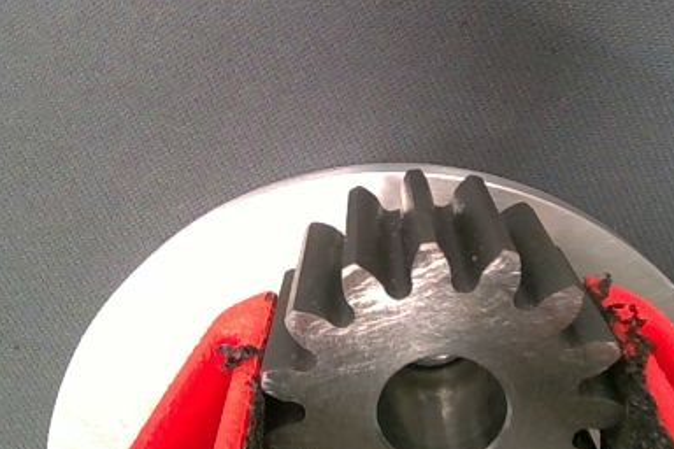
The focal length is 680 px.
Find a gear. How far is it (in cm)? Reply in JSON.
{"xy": [441, 348], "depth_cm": 7.3}
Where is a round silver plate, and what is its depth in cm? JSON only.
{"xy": [234, 253], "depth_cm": 12.2}
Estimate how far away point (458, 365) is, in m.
0.083
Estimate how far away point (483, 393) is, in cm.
8.0
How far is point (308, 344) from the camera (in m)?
0.073
